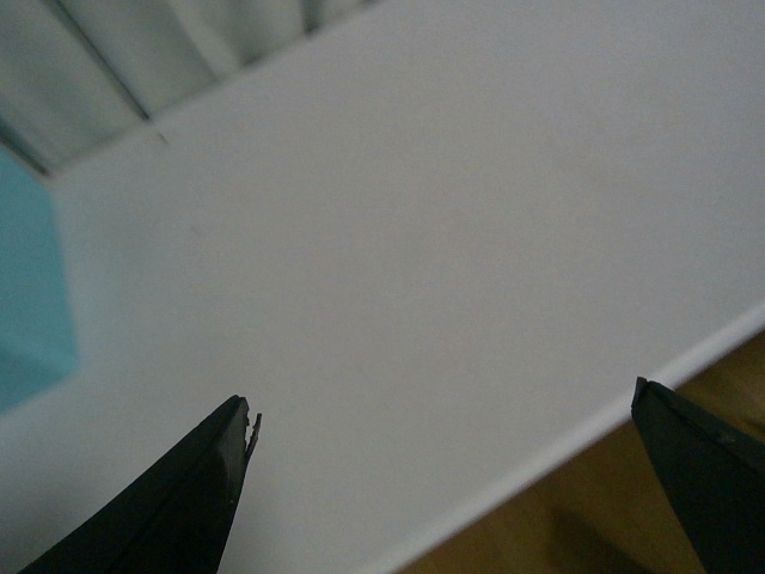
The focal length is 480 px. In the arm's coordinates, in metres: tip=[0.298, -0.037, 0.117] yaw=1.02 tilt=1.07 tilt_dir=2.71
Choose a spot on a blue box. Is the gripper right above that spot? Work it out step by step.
Blue box: at (38, 349)
Spot straight below the gripper: (467, 511)
Error right in the picture ≈ -0.288 m
Error up in the picture ≈ 0.100 m
Picture right, in the arm's axes = (cos(yaw), sin(yaw)) = (cos(1.02), sin(1.02)) = (0.523, 0.852)
Picture up, in the arm's axes = (-sin(yaw), cos(yaw)) = (-0.852, 0.523)
Move = error right · picture right + error up · picture up = -0.288 · (0.523, 0.852) + 0.100 · (-0.852, 0.523) = (-0.236, -0.193) m
Target = tip + move = (0.298, -0.037) + (-0.236, -0.193) = (0.062, -0.230) m
Length of the move = √((-0.236)² + (-0.193)²) = 0.305 m
Lined up (within 0.02 m)? 0.305 ≥ 0.02, so no
